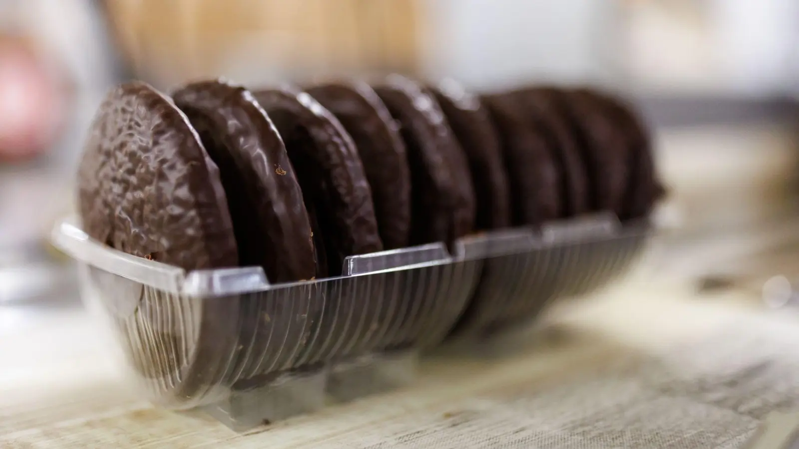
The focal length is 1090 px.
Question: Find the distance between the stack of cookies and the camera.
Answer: 0.250 metres

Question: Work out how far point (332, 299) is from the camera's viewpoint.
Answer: 0.248 metres

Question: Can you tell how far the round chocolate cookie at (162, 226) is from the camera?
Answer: 0.232 metres

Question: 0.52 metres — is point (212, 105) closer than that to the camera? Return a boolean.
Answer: true

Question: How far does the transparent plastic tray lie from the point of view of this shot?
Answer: 0.250 metres

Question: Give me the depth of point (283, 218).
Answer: 0.233 metres

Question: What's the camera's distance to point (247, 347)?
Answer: 0.238 metres

